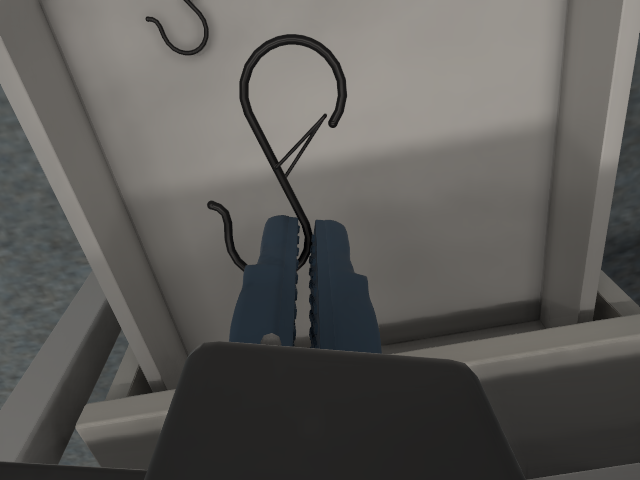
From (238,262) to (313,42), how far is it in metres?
0.077

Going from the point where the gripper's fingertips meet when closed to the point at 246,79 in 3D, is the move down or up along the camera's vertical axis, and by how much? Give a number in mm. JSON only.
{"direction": "up", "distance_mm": 50}

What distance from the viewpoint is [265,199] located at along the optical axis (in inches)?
14.38

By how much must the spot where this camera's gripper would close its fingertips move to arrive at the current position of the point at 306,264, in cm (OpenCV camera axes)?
(-0.6, 2.1, 22.9)

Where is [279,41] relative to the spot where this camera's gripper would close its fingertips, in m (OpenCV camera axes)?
(-0.007, -0.060, -0.025)

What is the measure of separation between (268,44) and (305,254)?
0.069m

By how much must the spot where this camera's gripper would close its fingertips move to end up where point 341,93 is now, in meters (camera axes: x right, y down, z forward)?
(0.012, -0.046, -0.020)

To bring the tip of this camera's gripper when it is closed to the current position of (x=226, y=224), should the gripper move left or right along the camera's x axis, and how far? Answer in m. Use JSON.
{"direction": "left", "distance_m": 0.027}

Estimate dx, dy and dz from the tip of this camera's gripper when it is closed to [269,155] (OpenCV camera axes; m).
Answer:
(-0.011, -0.028, -0.014)

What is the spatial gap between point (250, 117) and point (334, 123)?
0.089 ft

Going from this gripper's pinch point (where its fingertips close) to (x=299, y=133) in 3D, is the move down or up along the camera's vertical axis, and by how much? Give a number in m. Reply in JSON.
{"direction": "up", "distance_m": 0.077}

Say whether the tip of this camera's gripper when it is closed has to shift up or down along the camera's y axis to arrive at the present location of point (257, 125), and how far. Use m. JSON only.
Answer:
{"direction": "up", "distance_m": 0.037}

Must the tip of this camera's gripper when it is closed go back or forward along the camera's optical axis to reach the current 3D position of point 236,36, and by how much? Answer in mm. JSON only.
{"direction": "forward", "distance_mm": 138}

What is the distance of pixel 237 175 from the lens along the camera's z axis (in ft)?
1.162

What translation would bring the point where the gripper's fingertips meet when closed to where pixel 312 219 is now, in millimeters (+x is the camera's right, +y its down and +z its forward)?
(0, -16, 208)

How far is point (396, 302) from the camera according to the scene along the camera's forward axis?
423 millimetres

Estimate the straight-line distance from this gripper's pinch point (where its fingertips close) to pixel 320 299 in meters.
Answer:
0.053

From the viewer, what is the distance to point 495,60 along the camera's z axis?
32.3 cm

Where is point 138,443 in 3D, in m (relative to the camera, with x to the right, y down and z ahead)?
(-0.129, 0.145, 0.334)

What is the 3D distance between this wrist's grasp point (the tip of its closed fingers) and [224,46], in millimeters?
198
